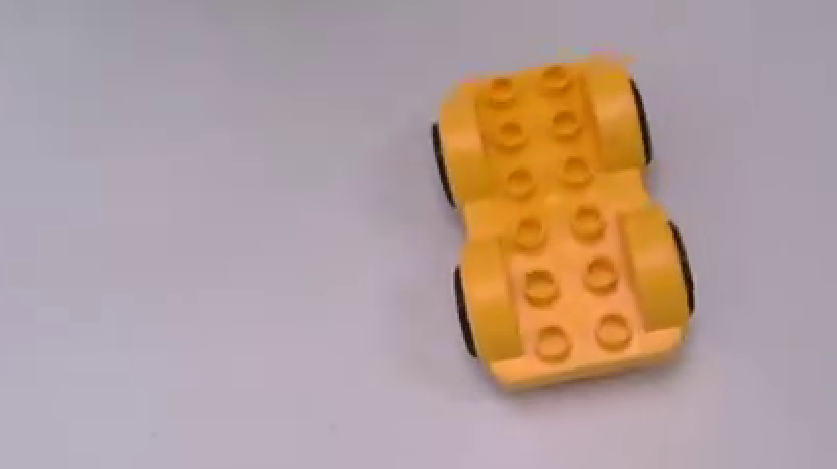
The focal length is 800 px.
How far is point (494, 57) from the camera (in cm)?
27.0
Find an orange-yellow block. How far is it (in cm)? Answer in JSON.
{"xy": [573, 283], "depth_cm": 21.1}
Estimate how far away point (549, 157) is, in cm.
22.7
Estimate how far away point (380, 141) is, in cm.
26.4
